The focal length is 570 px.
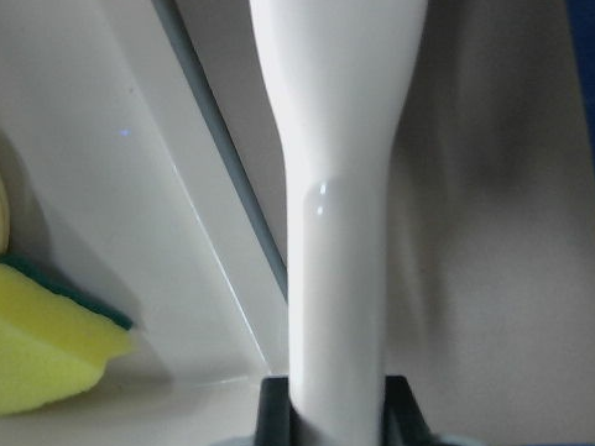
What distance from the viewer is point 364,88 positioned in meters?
0.132

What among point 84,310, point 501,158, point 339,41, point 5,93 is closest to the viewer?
point 339,41

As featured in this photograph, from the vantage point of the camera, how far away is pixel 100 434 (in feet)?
0.735

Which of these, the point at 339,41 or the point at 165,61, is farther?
the point at 165,61

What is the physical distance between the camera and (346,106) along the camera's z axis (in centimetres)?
13.2

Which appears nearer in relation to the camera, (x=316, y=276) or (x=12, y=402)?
(x=316, y=276)

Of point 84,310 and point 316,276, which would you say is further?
point 84,310

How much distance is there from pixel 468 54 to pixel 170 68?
3.63 inches

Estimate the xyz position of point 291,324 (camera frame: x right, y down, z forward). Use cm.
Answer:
(-0.2, 2.6, 14.5)

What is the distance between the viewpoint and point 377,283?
13.9cm

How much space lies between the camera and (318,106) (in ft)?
0.435

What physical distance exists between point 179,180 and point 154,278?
41 millimetres

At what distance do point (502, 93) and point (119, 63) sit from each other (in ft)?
0.392

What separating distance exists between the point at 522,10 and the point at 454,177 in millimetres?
50

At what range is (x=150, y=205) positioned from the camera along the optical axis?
202mm

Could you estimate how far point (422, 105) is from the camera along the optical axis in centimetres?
16.9

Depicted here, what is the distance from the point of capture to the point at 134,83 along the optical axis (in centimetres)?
18.6

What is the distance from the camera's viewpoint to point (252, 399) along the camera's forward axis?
217 millimetres

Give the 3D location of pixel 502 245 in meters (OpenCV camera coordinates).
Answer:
(0.063, 0.007, 0.176)

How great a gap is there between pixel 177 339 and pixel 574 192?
14.8 centimetres

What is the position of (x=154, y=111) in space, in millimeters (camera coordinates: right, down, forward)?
(-47, -37, 188)

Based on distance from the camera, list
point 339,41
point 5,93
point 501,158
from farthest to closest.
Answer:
1. point 5,93
2. point 501,158
3. point 339,41

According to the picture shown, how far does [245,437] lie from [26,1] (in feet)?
0.493
